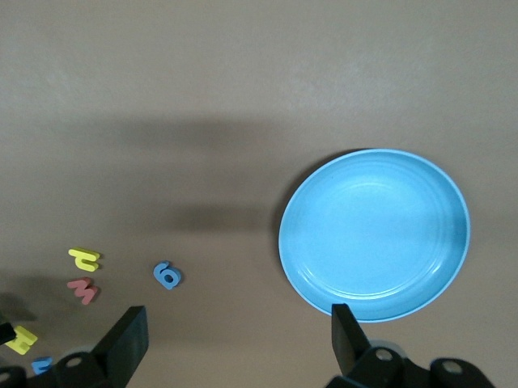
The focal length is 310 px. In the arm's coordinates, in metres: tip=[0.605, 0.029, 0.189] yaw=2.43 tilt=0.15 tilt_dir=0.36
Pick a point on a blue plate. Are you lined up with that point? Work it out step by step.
Blue plate: at (375, 230)
Where the gripper would land: (261, 205)
Gap right in the picture ≈ 0.125 m
Gap up in the picture ≈ -0.027 m
Picture right, in the arm's axes = (cos(yaw), sin(yaw)) = (cos(2.43), sin(2.43)) = (-0.757, 0.653)
Picture up, in the arm's axes = (-sin(yaw), cos(yaw)) = (-0.653, -0.757)
Move = gap right × picture right + gap up × picture up = 0.125 × (-0.757, 0.653) + (-0.027) × (-0.653, -0.757) = (-0.077, 0.102) m
New position = tip + move = (0.605, 0.029) + (-0.077, 0.102) = (0.528, 0.131) m
Distance to move = √((-0.077)² + 0.102²) = 0.128 m
Lined up (within 0.02 m)? 0.128 ≥ 0.02, so no
